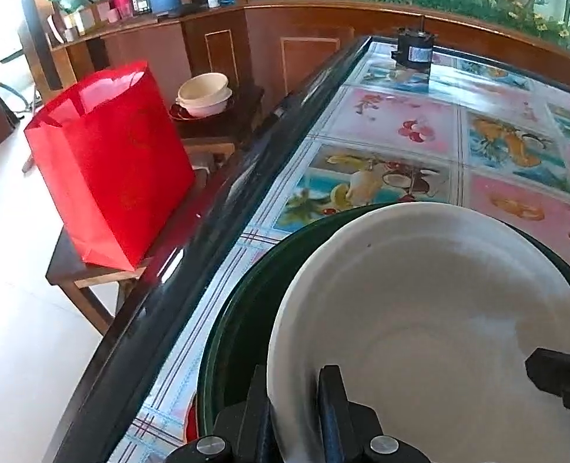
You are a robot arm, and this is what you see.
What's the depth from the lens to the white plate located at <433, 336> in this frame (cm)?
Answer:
Around 14cm.
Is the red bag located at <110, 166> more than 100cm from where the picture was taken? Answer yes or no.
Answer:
No.
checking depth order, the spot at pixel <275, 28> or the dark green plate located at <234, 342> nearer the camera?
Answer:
The dark green plate located at <234, 342>.
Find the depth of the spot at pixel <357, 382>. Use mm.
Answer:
Around 128mm.
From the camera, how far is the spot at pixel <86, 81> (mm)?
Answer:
Around 600mm.
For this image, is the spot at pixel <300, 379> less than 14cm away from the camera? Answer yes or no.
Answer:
Yes.
